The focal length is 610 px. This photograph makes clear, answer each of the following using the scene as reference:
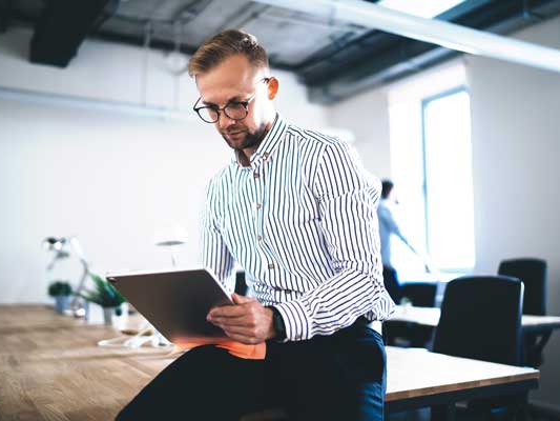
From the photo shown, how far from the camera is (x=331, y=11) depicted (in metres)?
3.47

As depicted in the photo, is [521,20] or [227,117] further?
[521,20]

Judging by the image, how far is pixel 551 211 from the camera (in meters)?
4.91

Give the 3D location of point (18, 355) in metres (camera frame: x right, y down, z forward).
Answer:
(-0.97, 0.54, 2.24)

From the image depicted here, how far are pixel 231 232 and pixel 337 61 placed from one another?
18.5 ft

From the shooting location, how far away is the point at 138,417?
46.7 inches

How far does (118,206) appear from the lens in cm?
640

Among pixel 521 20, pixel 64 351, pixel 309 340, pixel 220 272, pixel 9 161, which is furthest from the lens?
pixel 9 161

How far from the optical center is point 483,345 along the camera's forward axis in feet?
7.75

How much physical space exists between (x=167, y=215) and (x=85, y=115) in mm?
1360

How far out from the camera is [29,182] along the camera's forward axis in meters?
6.02

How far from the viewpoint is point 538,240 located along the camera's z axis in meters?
4.99

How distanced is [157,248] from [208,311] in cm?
544

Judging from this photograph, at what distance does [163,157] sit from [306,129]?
540 centimetres

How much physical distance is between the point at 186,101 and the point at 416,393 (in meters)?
5.81

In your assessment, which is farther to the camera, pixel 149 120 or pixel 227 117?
pixel 149 120

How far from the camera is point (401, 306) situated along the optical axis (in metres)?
4.07

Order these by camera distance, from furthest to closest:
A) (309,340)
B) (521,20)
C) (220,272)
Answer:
(521,20) → (220,272) → (309,340)

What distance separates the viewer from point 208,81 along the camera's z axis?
1.44 m

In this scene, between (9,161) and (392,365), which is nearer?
(392,365)

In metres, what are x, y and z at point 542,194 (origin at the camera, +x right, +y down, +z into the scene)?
(2.14, -0.13, 4.99)

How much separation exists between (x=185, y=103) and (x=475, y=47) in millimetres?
3645

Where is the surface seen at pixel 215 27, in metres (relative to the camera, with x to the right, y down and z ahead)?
(-0.65, -1.85, 6.16)
